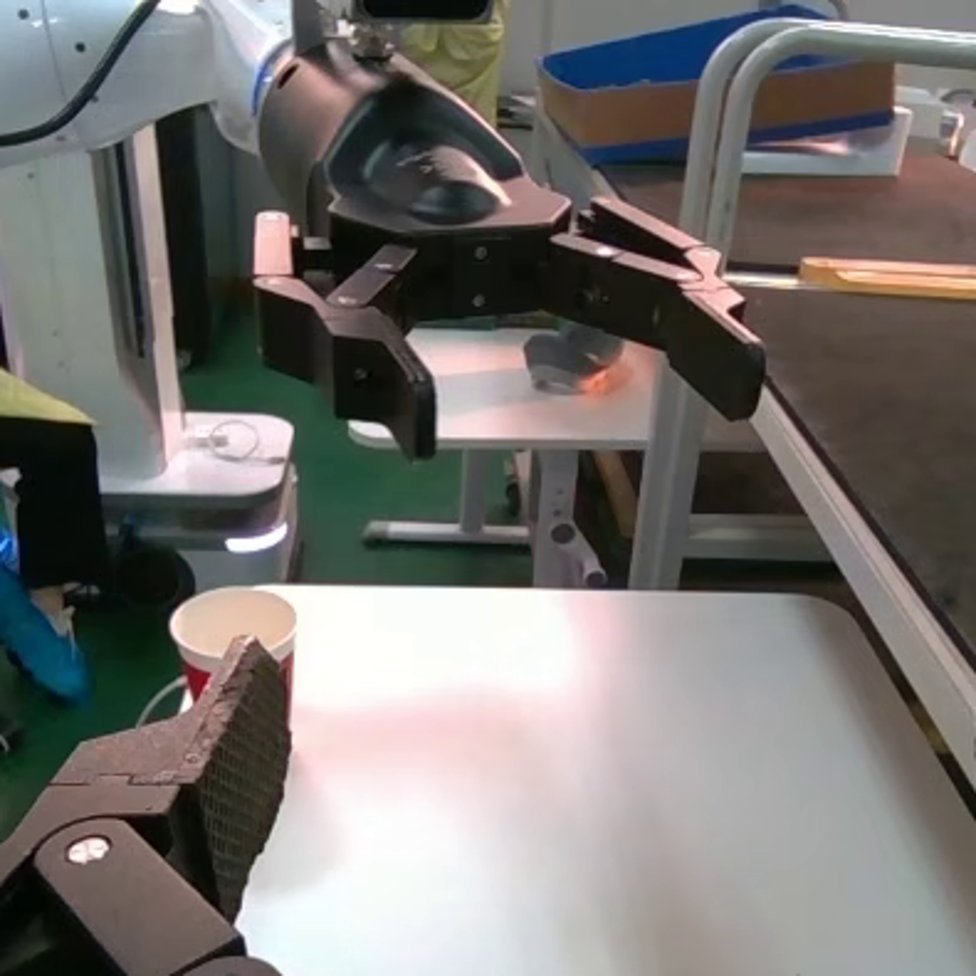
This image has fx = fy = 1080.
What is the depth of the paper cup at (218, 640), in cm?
75.0
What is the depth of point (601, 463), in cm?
174.0
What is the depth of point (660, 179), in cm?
179.3
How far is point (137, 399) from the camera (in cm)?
223.5
